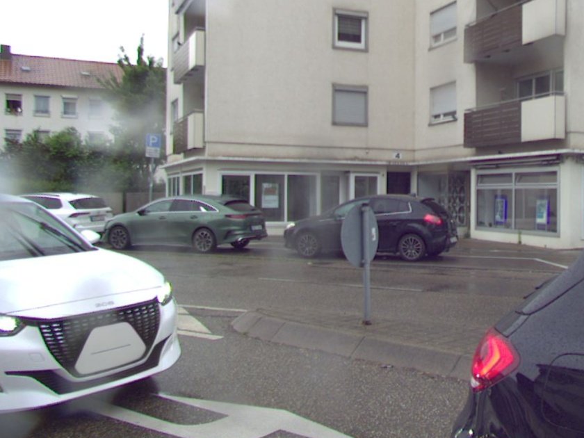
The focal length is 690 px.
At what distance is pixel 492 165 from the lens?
21.4 meters

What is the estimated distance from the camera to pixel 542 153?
18416mm

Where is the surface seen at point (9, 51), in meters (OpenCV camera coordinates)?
(-22.10, -12.98, 58.22)

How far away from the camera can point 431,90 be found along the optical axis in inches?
998

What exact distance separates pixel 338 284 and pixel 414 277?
2022 millimetres

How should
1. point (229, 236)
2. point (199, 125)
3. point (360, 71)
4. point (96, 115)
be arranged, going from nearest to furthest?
point (229, 236)
point (199, 125)
point (360, 71)
point (96, 115)

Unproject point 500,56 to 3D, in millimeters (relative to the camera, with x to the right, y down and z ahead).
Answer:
(6628, -4977, 21062)

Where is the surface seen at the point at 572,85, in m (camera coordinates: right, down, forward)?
(7.60, -3.49, 17.80)

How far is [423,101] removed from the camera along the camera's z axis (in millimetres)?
25714

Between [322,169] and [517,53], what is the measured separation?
822 centimetres

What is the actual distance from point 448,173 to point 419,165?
4.89ft

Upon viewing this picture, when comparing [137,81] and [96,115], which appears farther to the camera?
[96,115]

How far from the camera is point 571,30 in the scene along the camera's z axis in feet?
58.1

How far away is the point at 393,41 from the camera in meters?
26.1

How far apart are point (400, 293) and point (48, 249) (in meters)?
6.41

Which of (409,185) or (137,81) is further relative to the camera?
(137,81)

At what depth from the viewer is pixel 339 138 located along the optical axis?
25.5m

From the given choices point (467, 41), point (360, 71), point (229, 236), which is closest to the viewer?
point (229, 236)

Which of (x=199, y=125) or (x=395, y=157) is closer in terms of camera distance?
(x=199, y=125)

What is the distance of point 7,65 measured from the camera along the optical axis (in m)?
57.6

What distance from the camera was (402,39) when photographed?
26.2m

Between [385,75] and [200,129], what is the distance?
7286 millimetres

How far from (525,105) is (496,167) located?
2.57 m
